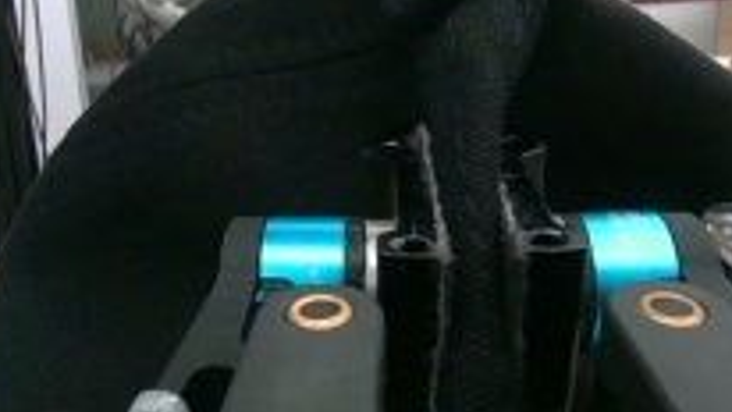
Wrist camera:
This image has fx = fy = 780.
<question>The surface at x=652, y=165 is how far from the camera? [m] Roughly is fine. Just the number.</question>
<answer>0.14</answer>
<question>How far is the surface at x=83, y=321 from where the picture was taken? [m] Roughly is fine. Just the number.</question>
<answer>0.13</answer>
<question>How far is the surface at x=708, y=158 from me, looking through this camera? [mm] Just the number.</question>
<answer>139</answer>
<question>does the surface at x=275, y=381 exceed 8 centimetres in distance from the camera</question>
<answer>No</answer>
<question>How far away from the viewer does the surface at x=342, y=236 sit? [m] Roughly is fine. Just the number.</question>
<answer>0.09</answer>
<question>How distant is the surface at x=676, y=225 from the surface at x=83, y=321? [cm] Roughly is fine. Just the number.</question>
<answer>10</answer>
